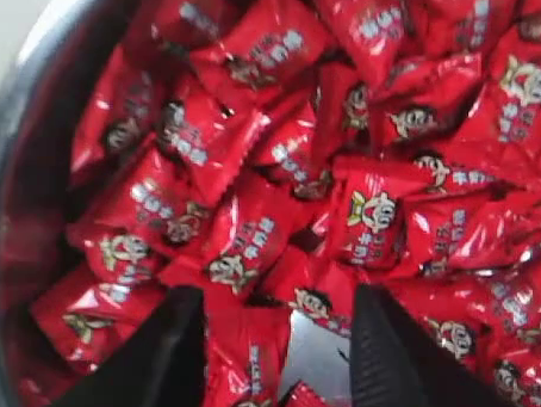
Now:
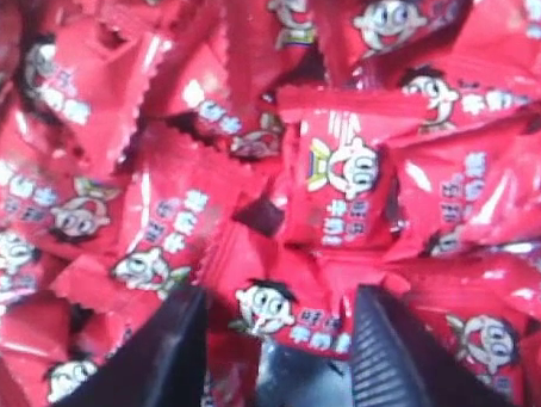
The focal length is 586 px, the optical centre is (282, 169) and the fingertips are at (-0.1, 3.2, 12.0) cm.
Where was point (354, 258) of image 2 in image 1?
[370, 274]
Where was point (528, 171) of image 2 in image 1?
[493, 224]
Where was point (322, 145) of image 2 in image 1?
[359, 195]
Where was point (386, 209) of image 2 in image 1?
[396, 242]
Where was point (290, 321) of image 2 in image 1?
[326, 317]
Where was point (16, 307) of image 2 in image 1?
[136, 288]
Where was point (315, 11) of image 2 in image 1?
[370, 112]
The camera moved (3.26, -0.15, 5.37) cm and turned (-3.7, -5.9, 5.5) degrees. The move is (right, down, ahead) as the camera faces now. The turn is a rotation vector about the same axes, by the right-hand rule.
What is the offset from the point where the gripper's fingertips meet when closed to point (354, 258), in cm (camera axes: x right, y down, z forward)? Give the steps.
In image 1: (370, 274)
Lens distortion: small
Corrected for the turn = (370, 274) rotated by (3.7, 5.9, -5.5) degrees = (440, 225)
Parallax in x = 440 - 354 = 86 px
Pixels from centre = 440 - 282 = 158 px
Depth = (focal length * move right - pixels from centre * move ahead) / parallax = (586 * 3.26 - 158 * 5.37) / 86 = (1910.36 - 848.46) / 86 = 1061.9 / 86 = 12.3 cm
Right of the camera = (x - centre x) * depth / focal length = (354 - 282) * 12.3 / 586 = 1.5 cm
Down from the camera = (y - centre y) * depth / focal length = (258 - 169) * 12.3 / 586 = 1.9 cm
Offset = (right, down, depth) - fingertips = (1.5, 1.9, 12.3) - (-0.1, 3.2, 12.0) = (1.6, -1.3, 0.3) cm
Between the fingers? maybe
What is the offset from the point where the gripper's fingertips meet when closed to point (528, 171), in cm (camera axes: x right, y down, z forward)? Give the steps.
In image 1: (493, 224)
Lens distortion: small
Corrected for the turn = (493, 224) rotated by (3.7, 5.9, -5.5) degrees = (566, 163)
Parallax in x = 566 - 528 = 38 px
Pixels from centre = 566 - 282 = 284 px
Depth = (focal length * move right - pixels from centre * move ahead) / parallax = (586 * 3.26 - 284 * 5.37) / 38 = (1910.36 - 1525.08) / 38 = 385.28 / 38 = 10.1 cm
Right of the camera = (x - centre x) * depth / focal length = (528 - 282) * 10.1 / 586 = 4.2 cm
Down from the camera = (y - centre y) * depth / focal length = (171 - 169) * 10.1 / 586 = 0.0 cm
Offset = (right, down, depth) - fingertips = (4.2, 0.0, 10.1) - (-0.1, 3.2, 12.0) = (4.3, -3.2, -1.9) cm
Between the fingers? no
